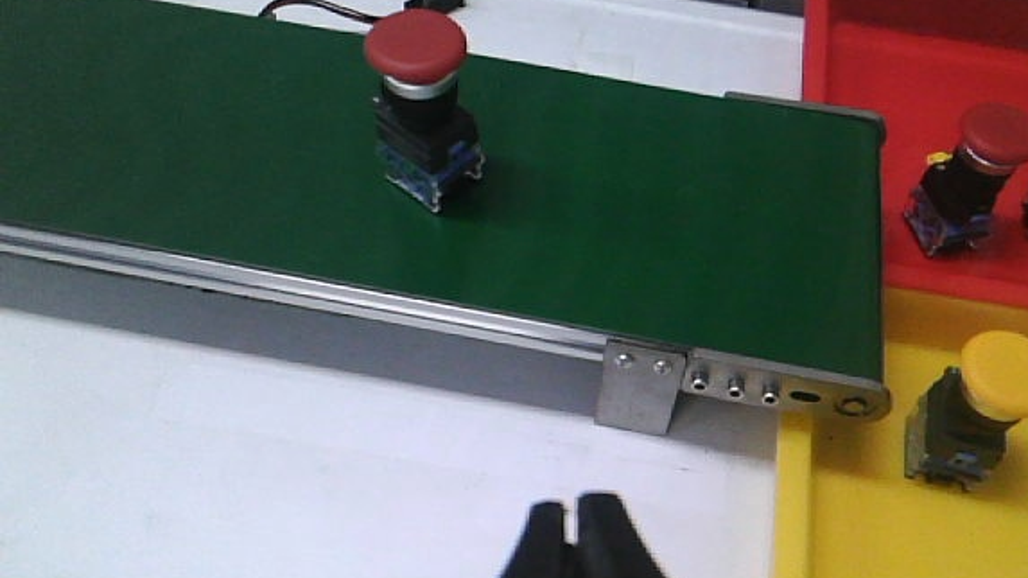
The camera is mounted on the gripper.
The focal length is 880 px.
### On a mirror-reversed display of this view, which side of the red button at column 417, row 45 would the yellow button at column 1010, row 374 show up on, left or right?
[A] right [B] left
B

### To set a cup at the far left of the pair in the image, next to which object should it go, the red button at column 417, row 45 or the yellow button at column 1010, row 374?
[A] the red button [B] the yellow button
A

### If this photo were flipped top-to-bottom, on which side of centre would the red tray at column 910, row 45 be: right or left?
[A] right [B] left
A

